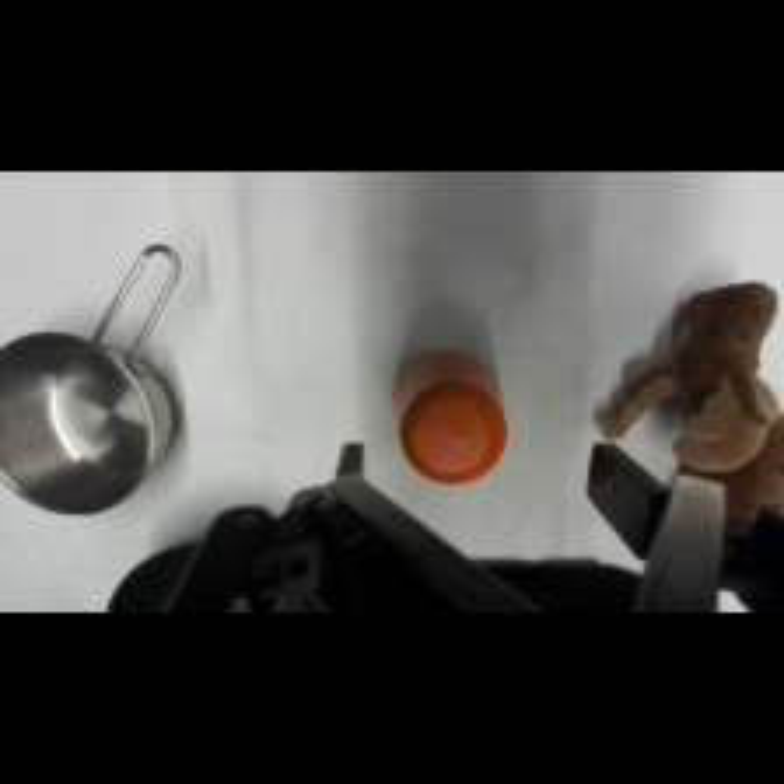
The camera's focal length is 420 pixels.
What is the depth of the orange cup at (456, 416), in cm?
24.6
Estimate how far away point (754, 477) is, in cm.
27.0
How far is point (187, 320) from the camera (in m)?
0.329
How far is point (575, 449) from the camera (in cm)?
32.7
